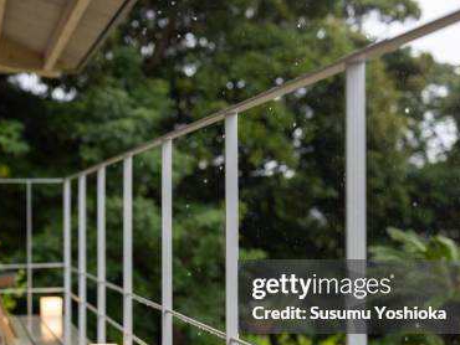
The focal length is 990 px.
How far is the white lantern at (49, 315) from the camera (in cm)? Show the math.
Endpoints: (51, 295), (51, 340)
Actual size ≈ 27.0 cm
Size in pixels = 340 − 295 = 45 px
Depth = focal length × actual size ÷ size in pixels = 990 × 27.0 ÷ 45 = 594.0 cm
